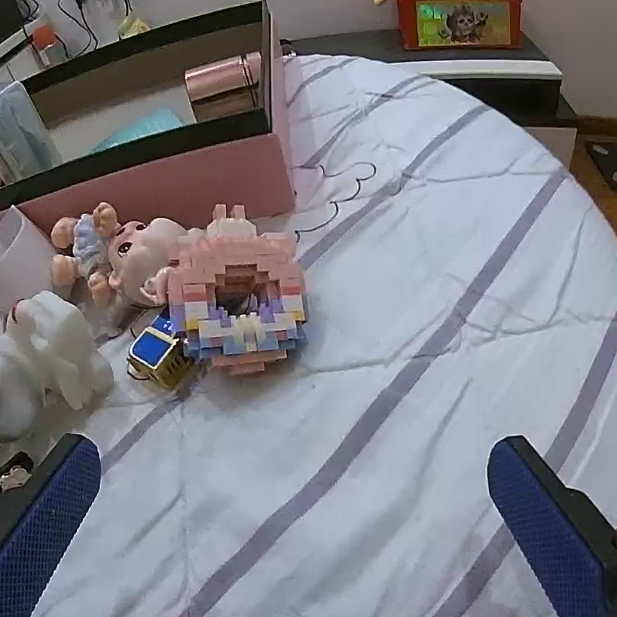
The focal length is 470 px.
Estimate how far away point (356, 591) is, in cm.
11.8
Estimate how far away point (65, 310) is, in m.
0.166
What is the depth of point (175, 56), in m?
0.371
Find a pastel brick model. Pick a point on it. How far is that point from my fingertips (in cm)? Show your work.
Where the fingertips would meet: pixel (294, 436), depth ≈ 12.9 cm
Pastel brick model: pixel (234, 290), depth ≈ 17.1 cm
Ahead = object depth - fingertip depth = 17.1 - 12.9 = 4.2 cm
Right of the fingertips ≈ -2.2 cm
Down from the fingertips ≈ -4.3 cm
Straight-line distance = √(ahead² + right² + down²) = √(4.2² + (-2.2)² + (-4.3)²) = 6.4 cm
